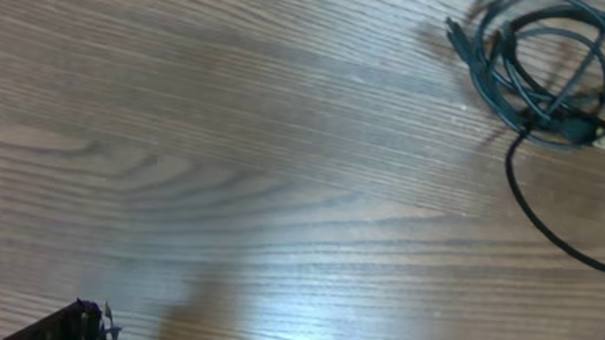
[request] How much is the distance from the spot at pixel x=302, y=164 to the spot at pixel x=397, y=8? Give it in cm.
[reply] It's about 12.6 cm.
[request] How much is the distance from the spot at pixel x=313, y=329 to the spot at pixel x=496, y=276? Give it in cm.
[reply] It's about 14.7 cm.
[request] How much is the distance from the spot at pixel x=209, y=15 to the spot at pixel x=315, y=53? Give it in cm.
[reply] It's about 7.3 cm.
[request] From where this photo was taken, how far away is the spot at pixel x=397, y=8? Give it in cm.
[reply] 34.5 cm from the camera.
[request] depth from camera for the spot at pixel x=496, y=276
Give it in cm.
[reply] The camera is 39.5 cm from the spot at pixel x=496, y=276.
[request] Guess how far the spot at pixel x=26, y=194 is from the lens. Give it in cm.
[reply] Maybe 38.1 cm.
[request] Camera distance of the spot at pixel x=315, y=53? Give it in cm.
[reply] It's roughly 35.3 cm from the lens.
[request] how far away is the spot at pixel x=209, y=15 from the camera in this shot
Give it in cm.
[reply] I'd say 34.8 cm.
